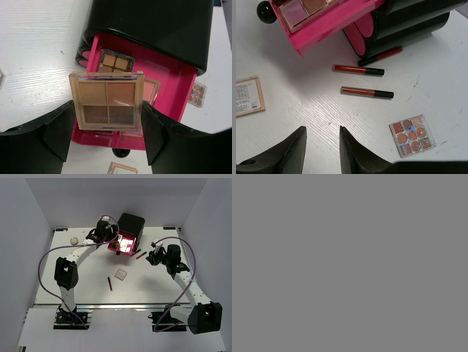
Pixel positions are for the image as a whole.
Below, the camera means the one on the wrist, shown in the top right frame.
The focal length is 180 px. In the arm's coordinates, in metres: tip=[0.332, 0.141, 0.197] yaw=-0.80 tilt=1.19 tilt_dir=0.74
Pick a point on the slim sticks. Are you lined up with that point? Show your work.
Slim sticks: pixel (358, 69)
Where the gripper would land if lowered vertically: (319, 149)
Error right in the image ≈ 0.075 m
Error up in the image ≈ 0.157 m
Image right, in the arm's axes = (cos(yaw), sin(yaw)) = (cos(-0.80), sin(-0.80)) = (0.697, -0.717)
Image up, in the arm's axes = (-sin(yaw), cos(yaw)) = (0.717, 0.697)
Move = error right * image right + error up * image up = 0.075 * (0.697, -0.717) + 0.157 * (0.717, 0.697) = (0.165, 0.056) m
Target = tip + move = (0.332, 0.141) + (0.165, 0.056) = (0.497, 0.197) m
Length of the move = sqrt(0.165^2 + 0.056^2) = 0.174 m
Lined up (within 0.02 m)? 0.174 >= 0.02, so no
